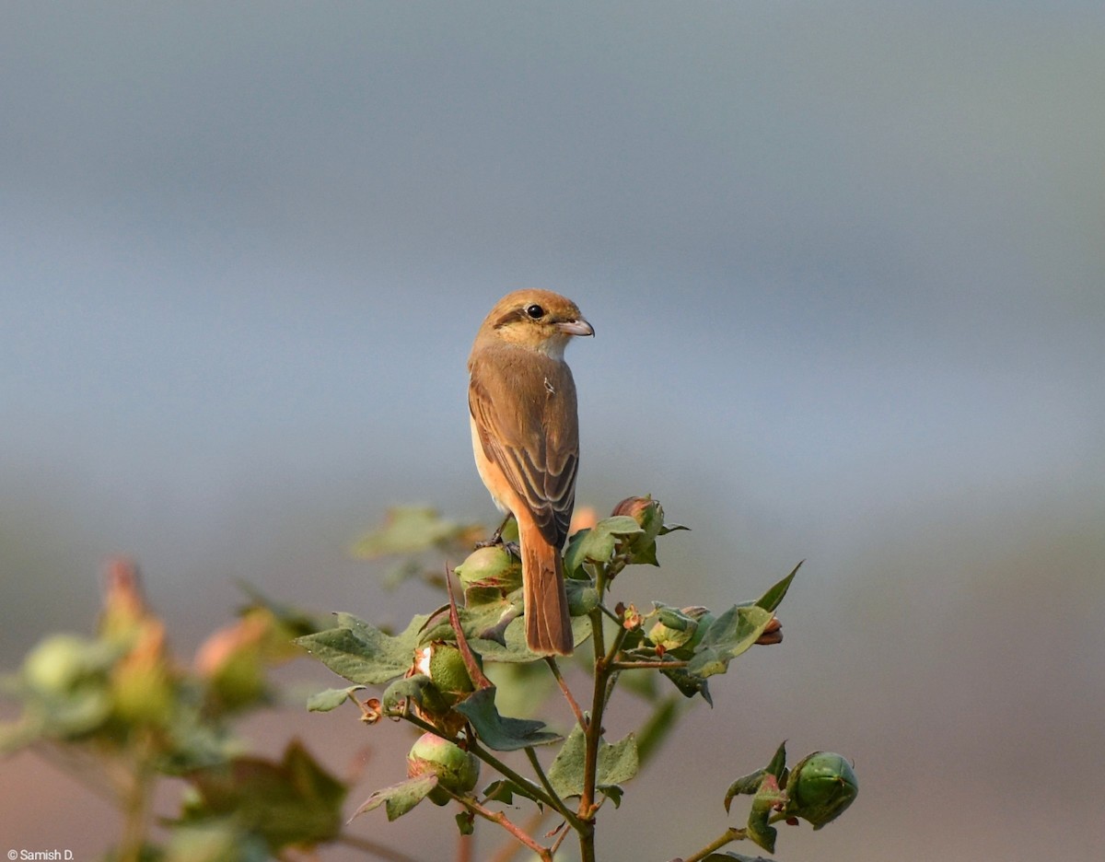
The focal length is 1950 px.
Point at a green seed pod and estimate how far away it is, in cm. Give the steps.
Pixel: (64, 663)
Endpoints: (22, 674), (112, 651)
Span in pixels = √((112 - 22)² + (674 - 651)²) = 93 px
Physical span ≈ 4.0 cm
Distance = focal length × physical span / span in pixels = 1950 × 4.0 / 93 = 83.9 cm
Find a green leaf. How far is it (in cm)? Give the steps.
Pixel: (272, 797)
Endpoints: (195, 789), (341, 805)
Span in pixels = √((341 - 195)² + (805 - 789)²) = 147 px
Physical span ≈ 7.0 cm
Distance = focal length × physical span / span in pixels = 1950 × 7.0 / 147 = 92.9 cm
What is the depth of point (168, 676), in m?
0.836
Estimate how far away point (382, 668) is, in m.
0.964
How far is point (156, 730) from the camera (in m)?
0.837
